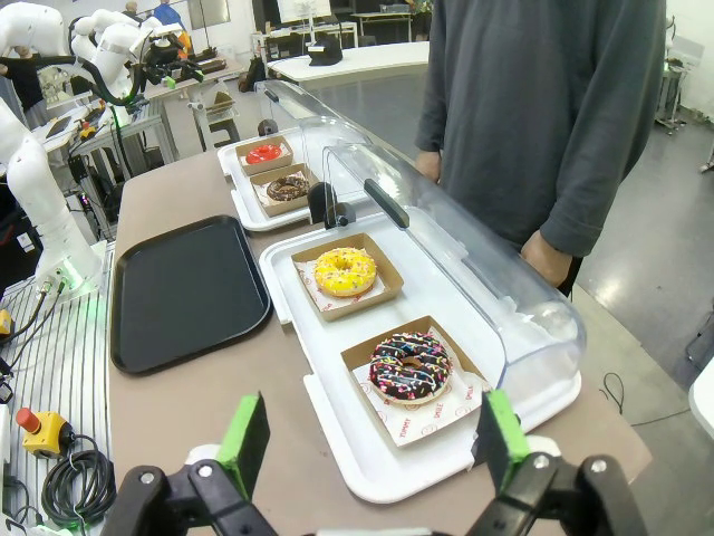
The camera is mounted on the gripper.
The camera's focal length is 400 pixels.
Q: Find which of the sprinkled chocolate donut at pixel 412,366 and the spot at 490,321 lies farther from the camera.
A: The sprinkled chocolate donut at pixel 412,366.
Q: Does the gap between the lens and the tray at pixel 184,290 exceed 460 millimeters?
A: Yes.
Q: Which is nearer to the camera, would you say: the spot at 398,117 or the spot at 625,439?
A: The spot at 625,439.
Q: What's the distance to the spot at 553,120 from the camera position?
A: About 500 millimeters.
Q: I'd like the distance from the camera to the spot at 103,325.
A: About 776 millimeters.
